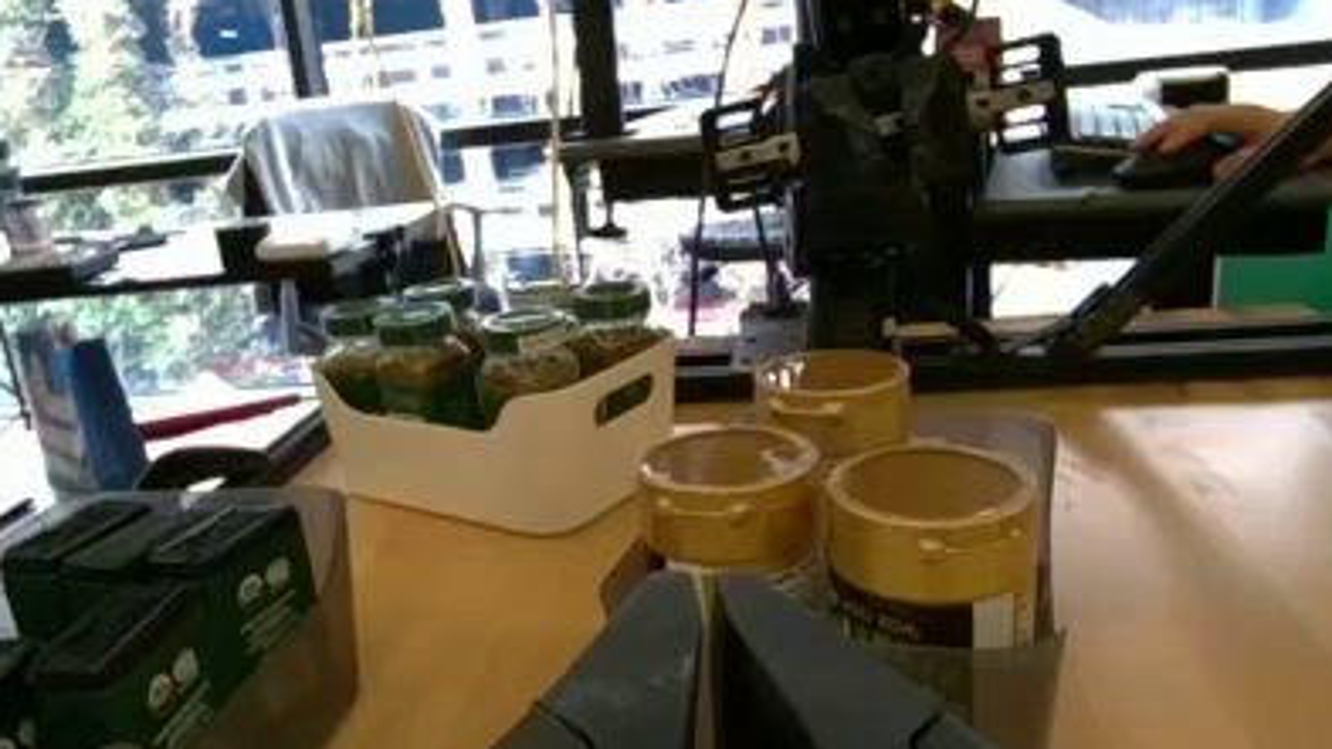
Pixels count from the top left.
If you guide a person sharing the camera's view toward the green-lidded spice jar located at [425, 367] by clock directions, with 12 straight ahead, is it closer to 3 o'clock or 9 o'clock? 9 o'clock
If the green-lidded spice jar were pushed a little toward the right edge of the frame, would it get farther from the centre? no
